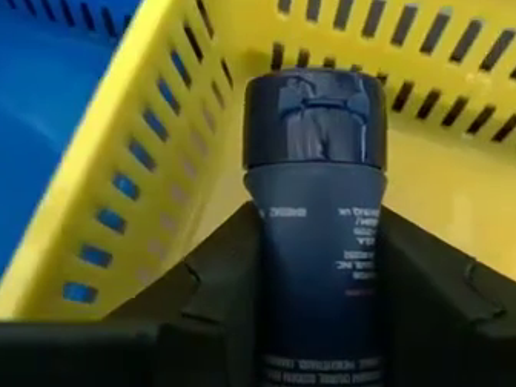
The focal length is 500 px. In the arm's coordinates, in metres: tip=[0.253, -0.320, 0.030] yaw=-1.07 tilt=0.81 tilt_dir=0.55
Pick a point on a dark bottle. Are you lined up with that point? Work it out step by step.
Dark bottle: at (315, 224)
Spot straight below the gripper: (310, 221)
Offset right in the picture ≈ 0.000 m
Offset up in the picture ≈ -0.006 m
Picture right, in the arm's axes = (cos(yaw), sin(yaw)) = (cos(-1.07), sin(-1.07)) = (0.480, -0.877)
Picture up, in the arm's axes = (-sin(yaw), cos(yaw)) = (0.877, 0.480)
Move = offset right × picture right + offset up × picture up = 0.000 × (0.480, -0.877) + (-0.006) × (0.877, 0.480) = (-0.005, -0.003) m
Goal = tip + move = (0.253, -0.320) + (-0.005, -0.003) = (0.248, -0.323) m
Length of the move = √((-0.005)² + (-0.003)²) = 0.006 m
Lined up (within 0.02 m)? 0.006 < 0.02, so yes
